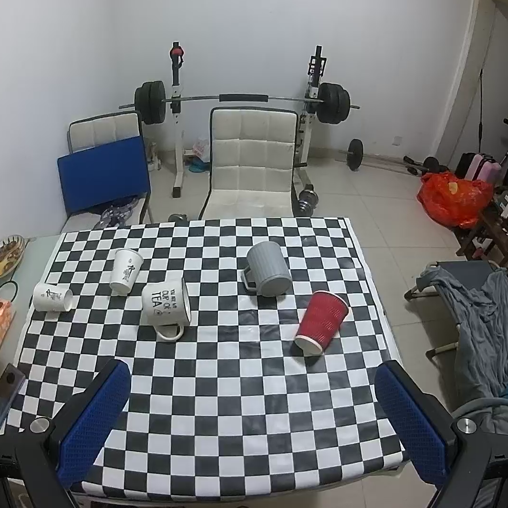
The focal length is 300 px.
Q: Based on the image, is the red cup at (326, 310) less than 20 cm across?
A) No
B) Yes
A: B) Yes
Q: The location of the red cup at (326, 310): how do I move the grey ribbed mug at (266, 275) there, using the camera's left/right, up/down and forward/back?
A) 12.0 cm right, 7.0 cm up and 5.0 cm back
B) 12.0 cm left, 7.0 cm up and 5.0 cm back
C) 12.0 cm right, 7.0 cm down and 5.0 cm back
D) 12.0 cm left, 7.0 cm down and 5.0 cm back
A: C) 12.0 cm right, 7.0 cm down and 5.0 cm back
